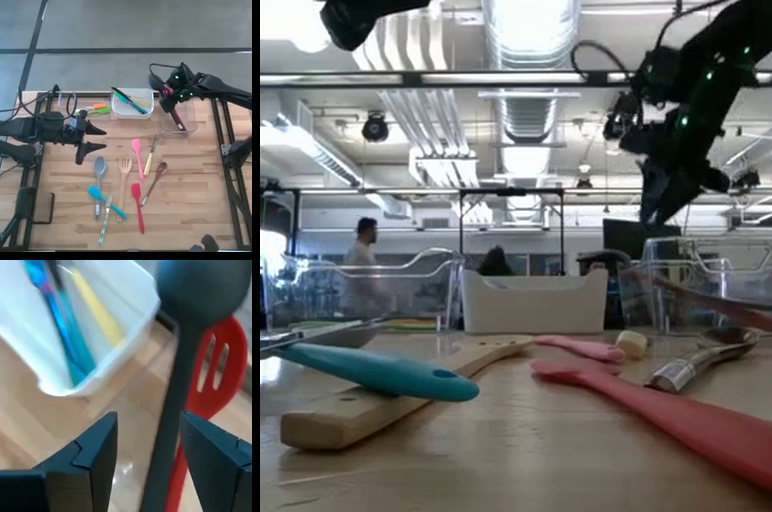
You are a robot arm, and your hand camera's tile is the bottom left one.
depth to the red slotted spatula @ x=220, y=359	181 mm
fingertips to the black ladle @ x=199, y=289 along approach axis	72 mm
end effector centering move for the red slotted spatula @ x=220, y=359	61 mm to the right, 11 mm up
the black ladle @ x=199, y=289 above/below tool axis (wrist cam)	62 mm up
